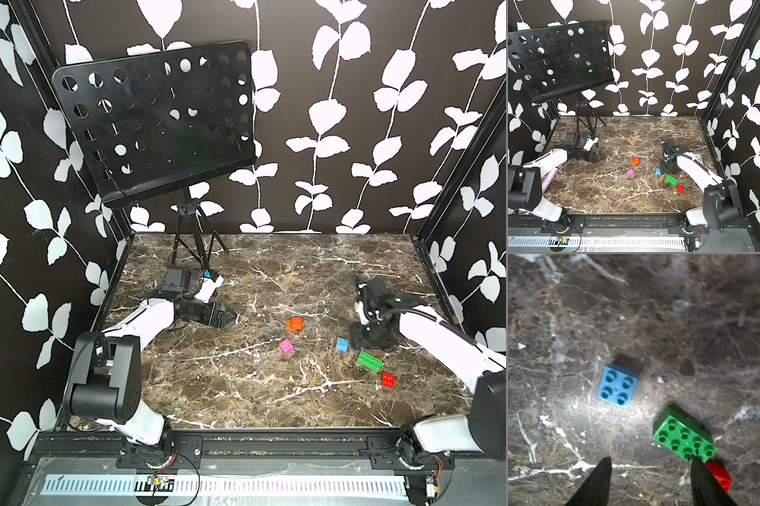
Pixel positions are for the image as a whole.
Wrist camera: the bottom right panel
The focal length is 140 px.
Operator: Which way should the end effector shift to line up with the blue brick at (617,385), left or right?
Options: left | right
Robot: left
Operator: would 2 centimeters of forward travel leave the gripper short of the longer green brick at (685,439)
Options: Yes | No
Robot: Yes
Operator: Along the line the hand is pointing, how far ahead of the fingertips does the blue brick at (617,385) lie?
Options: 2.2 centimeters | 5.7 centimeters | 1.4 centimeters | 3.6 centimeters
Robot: 5.7 centimeters
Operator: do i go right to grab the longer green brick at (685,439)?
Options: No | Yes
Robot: Yes
